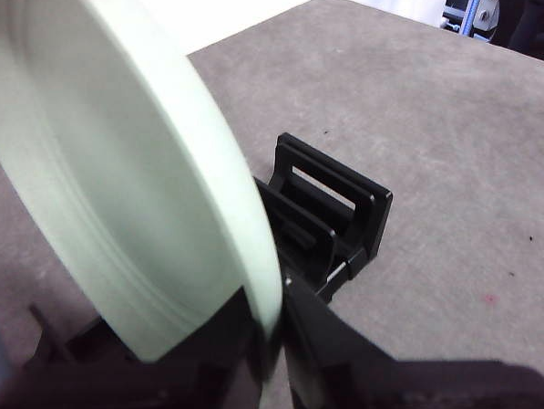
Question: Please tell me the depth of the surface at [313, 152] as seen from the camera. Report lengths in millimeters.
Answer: About 358mm

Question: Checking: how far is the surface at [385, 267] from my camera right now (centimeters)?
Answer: About 36.9cm

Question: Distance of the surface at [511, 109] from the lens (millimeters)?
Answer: About 540mm

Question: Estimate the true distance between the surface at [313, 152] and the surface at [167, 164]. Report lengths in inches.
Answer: About 9.3in

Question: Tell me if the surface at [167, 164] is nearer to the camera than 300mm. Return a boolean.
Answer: True

